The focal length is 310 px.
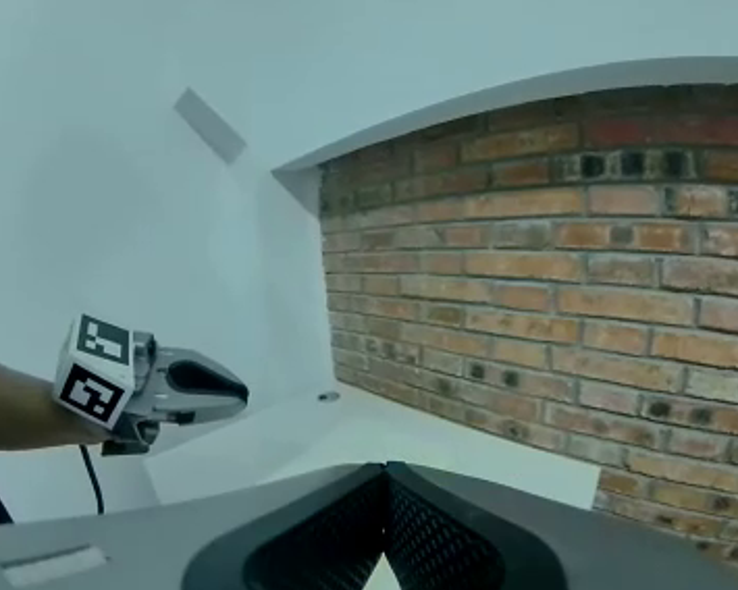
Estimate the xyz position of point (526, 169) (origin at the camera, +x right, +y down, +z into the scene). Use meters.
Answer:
(0.287, -0.236, 0.522)

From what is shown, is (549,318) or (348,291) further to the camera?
(348,291)

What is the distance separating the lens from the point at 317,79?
0.643 m

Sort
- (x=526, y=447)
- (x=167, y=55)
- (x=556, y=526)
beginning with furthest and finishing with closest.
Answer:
(x=167, y=55), (x=526, y=447), (x=556, y=526)

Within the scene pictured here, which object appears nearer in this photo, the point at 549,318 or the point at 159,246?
the point at 549,318

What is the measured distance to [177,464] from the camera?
609mm

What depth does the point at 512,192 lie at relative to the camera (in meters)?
0.549

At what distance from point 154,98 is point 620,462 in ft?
4.664

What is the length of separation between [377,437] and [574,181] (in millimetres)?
667

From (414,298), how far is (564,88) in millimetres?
520

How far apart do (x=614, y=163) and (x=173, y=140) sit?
1043mm

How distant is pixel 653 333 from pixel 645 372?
0.235 ft

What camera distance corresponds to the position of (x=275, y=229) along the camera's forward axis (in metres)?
0.877

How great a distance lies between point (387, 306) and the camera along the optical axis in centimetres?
81.2

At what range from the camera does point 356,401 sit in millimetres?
862

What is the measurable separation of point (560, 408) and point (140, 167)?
1.166 m

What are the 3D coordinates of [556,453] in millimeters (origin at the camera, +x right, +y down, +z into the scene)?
(386, 327, 541)

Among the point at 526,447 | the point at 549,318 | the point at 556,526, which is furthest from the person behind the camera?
the point at 526,447

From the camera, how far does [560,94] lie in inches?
15.95

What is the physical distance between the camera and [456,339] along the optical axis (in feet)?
2.237

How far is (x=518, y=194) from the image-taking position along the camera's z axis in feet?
1.778

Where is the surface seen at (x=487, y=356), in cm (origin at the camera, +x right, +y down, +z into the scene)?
(25.2, 12.9, 63.2)

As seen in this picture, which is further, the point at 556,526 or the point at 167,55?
the point at 167,55
